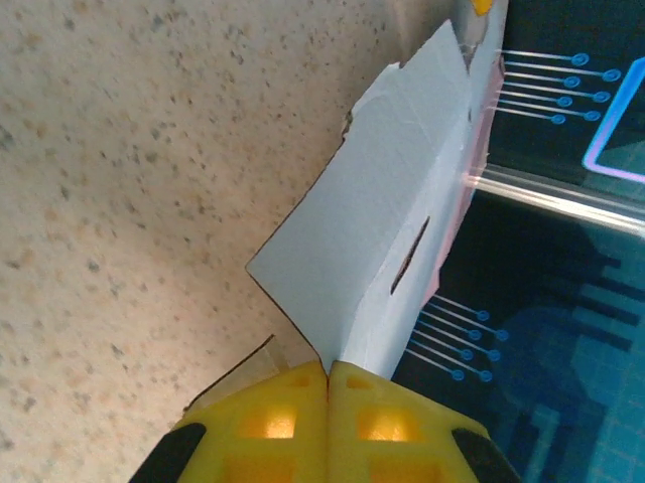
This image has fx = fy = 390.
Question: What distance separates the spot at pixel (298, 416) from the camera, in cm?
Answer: 6.8 centimetres.

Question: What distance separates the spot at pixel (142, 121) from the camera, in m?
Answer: 0.108 metres.

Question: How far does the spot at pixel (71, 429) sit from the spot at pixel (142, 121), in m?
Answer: 0.099 metres.

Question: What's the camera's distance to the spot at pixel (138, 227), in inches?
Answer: 4.7 inches.

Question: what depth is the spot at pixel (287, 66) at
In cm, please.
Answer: 15.2 centimetres.

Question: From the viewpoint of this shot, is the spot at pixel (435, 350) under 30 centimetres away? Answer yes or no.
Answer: No.

